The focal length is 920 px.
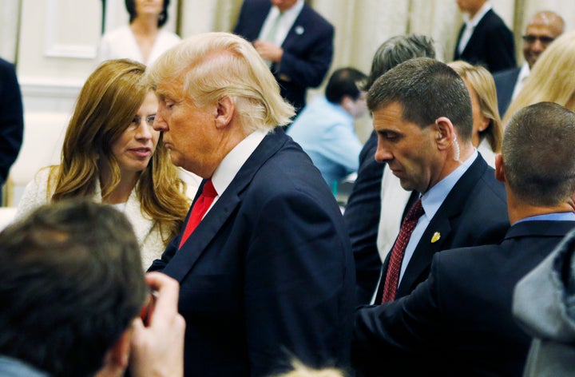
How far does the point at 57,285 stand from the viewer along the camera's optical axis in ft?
3.84

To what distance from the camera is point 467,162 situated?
2574mm

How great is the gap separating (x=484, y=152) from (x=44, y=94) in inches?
171

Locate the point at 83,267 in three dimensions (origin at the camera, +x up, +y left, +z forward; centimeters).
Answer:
(-10, 27, 120)

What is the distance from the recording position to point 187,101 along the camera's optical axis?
2.31 m

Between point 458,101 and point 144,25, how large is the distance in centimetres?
337

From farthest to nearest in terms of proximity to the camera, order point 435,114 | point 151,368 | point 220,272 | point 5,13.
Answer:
point 5,13 > point 435,114 > point 220,272 > point 151,368

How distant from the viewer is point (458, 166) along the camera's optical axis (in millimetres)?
2566

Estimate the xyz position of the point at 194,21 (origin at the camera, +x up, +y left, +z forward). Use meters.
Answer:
(1.25, 0.70, 6.93)

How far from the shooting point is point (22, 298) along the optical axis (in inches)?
46.1

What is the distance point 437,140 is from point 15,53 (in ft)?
16.3

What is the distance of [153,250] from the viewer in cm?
281

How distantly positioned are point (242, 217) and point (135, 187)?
937 mm

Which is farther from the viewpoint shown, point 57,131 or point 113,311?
point 57,131

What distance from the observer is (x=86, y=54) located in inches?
268

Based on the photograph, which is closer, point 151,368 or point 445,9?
point 151,368

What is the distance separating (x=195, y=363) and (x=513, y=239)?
2.52ft

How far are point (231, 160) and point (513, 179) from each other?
0.67 m

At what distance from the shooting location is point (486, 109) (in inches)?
129

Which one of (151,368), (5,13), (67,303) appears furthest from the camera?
(5,13)

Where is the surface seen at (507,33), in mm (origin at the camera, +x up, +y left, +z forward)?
(1055, -1502, 6281)

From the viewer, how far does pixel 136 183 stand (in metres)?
2.96

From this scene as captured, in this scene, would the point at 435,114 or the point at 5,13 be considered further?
the point at 5,13
